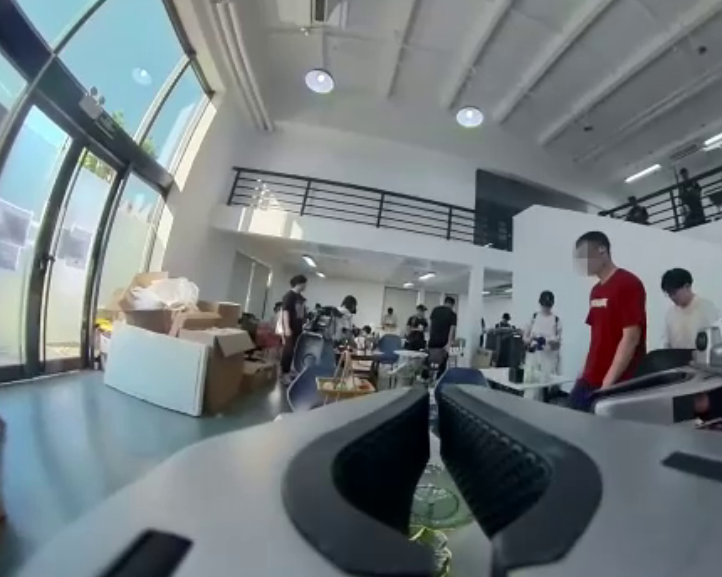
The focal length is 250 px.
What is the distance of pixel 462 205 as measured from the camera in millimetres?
5088

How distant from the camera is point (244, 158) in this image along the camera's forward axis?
4.838 metres

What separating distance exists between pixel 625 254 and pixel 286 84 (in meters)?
7.172

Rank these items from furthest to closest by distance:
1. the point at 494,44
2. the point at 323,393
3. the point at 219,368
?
the point at 494,44
the point at 219,368
the point at 323,393

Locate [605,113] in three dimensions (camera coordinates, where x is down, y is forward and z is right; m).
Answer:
(-4.097, 3.232, 5.355)

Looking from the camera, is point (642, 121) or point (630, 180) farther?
point (630, 180)

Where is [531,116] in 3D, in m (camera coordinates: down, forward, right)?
(-4.242, 4.388, 3.917)

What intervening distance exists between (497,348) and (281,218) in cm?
456.3

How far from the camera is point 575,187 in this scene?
5097mm

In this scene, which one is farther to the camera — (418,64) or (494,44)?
(418,64)

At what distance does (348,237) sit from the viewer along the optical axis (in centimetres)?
472.4

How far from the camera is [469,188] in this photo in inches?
200.43

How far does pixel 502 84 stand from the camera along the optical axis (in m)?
3.924

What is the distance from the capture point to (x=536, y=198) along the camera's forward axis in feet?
17.936

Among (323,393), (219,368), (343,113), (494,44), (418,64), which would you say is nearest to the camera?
(323,393)

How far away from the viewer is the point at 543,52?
281.4 cm

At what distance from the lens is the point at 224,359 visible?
8.899 ft

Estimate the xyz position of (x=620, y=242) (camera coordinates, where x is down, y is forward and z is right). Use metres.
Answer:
(-0.580, 2.238, 3.443)

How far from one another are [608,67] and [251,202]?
7753 mm

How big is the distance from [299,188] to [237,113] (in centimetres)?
191.8

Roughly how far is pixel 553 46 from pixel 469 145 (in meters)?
2.856

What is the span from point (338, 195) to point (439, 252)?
2321 mm
